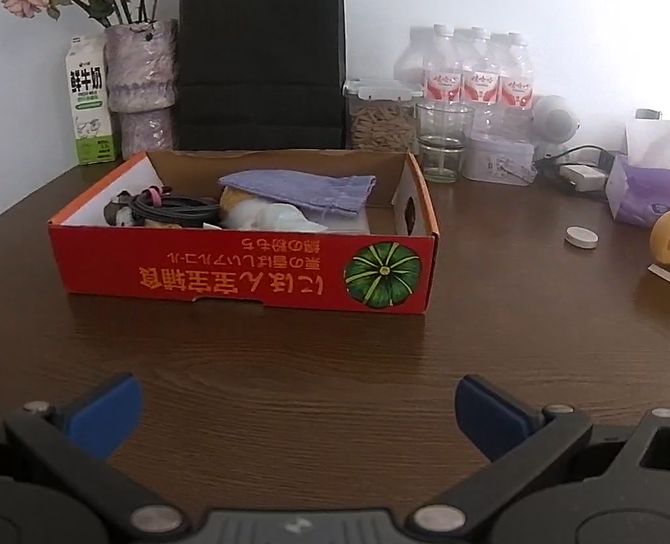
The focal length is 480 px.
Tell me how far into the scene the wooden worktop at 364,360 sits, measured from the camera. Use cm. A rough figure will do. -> Looks like 34 centimetres.
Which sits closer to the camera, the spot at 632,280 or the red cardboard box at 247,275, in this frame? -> The closer one is the red cardboard box at 247,275.
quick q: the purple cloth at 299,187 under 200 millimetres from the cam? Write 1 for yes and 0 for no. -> 0
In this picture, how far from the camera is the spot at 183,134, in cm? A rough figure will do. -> Around 73 centimetres.
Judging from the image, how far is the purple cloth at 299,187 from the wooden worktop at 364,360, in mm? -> About 210 millimetres apart.
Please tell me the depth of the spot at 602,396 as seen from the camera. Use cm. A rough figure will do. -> 30 centimetres from the camera.
